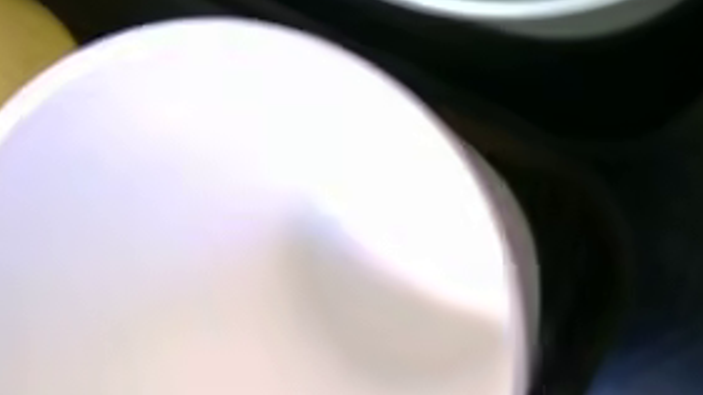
Q: How far off is the spot at (x=471, y=61) from the spot at (x=579, y=276) (inches)?
A: 2.0in.
Q: Distance of the spot at (x=466, y=81) relative to the spot at (x=699, y=308) (inches)?
A: 2.7in.
Q: How far does the spot at (x=699, y=308) lie from the point of view of this shot (inches)?
A: 6.2in.
Q: How distant is the spot at (x=354, y=41) from the spot at (x=639, y=346) (inches)?
A: 3.5in.
Q: The spot at (x=466, y=81) is how far from the camera (inches)?
A: 6.8in.
Q: Camera distance of the spot at (x=639, y=346) (inches)?
A: 6.4in.
Q: Compute the depth of the spot at (x=354, y=41) in camera coordinates. Answer in inches.
A: 7.1in.
